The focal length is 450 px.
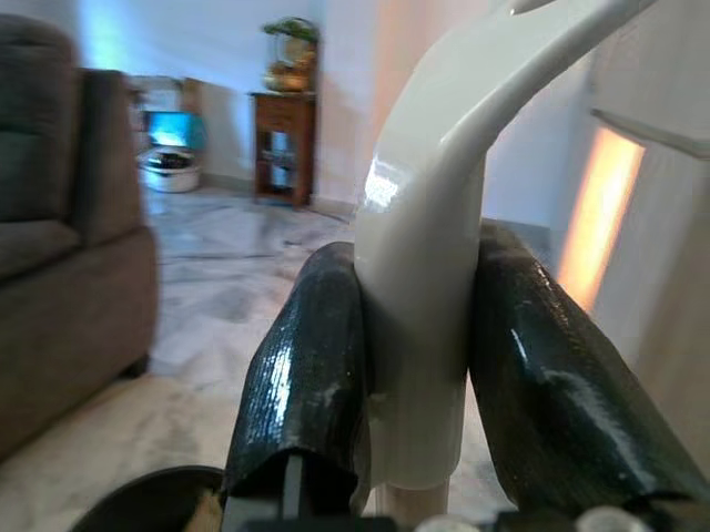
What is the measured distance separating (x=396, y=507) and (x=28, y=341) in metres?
1.03

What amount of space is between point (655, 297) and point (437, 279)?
37.64 inches

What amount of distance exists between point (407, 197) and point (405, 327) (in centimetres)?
2.2

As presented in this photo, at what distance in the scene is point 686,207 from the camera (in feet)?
2.72

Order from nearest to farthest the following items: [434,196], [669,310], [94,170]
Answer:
[434,196], [669,310], [94,170]

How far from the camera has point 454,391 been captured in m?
0.09

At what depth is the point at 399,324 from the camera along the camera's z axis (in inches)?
2.92

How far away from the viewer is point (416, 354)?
7.8 cm

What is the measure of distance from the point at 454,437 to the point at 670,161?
3.480ft

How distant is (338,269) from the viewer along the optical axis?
7.5 centimetres

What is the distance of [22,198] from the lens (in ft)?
2.94

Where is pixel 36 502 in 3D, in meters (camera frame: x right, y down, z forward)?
(-0.655, 0.497, 0.928)

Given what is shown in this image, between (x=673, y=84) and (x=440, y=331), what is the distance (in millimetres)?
1185

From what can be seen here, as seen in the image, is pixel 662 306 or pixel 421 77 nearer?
pixel 421 77

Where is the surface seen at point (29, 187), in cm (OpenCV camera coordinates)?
(-65.2, -14.6, 89.8)

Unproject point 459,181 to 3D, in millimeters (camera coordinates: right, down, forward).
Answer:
(15, -11, 64)

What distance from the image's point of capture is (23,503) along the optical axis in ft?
3.04

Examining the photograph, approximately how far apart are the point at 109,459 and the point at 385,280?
121.0 centimetres

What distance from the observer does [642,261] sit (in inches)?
36.16

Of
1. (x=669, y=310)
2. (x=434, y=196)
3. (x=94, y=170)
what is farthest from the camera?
(x=94, y=170)

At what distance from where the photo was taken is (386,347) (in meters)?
0.08

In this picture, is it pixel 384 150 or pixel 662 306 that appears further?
pixel 662 306
